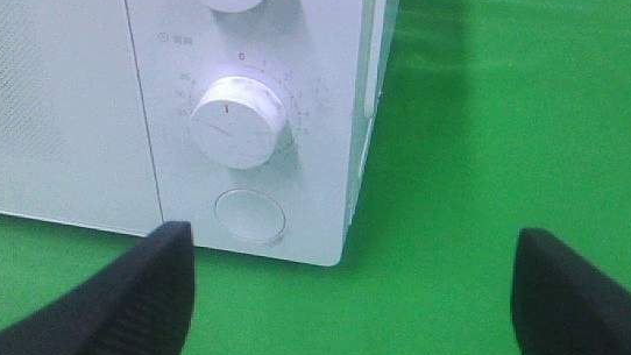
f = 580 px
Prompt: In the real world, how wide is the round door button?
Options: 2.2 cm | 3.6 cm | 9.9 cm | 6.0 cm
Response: 3.6 cm

